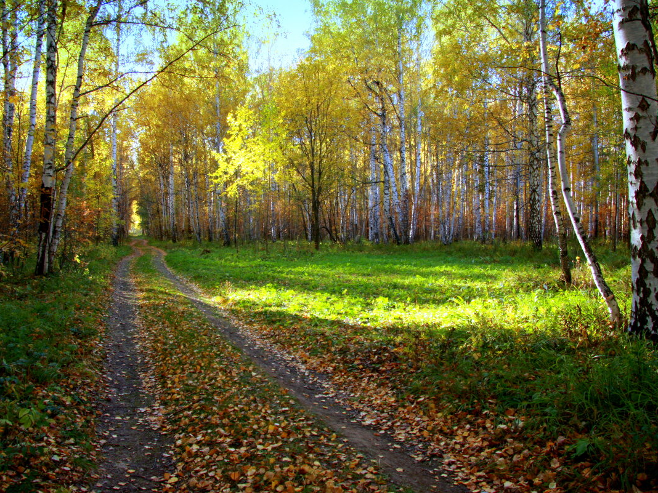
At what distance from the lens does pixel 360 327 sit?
25.8ft

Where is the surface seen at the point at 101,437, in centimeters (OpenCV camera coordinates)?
(-268, 226, 436)

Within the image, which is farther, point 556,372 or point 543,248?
point 543,248

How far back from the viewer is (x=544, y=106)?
330 inches

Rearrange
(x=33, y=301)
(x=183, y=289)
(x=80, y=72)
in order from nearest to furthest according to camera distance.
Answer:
1. (x=33, y=301)
2. (x=80, y=72)
3. (x=183, y=289)

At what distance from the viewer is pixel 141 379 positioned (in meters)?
6.16

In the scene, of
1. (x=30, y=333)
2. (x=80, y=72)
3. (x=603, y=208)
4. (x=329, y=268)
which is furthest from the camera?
(x=603, y=208)

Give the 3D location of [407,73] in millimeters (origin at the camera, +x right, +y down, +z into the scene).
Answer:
(4881, -10764, 23040)

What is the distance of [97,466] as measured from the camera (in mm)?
3810

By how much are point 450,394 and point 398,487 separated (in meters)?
1.77

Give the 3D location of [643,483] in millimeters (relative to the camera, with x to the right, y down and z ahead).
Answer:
(2631, 1984, 3111)

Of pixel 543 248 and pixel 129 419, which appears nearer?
pixel 129 419

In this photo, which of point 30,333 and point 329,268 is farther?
point 329,268

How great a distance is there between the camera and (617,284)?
26.3 feet

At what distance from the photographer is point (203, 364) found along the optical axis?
646 cm

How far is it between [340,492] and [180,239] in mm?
39282

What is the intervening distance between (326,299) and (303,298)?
756 millimetres

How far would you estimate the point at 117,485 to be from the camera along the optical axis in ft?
11.8

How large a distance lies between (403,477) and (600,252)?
47.5 ft

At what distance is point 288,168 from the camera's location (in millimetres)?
26532

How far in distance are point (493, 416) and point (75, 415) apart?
16.7ft

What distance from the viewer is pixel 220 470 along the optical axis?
3.80m

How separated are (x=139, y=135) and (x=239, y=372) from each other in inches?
1372
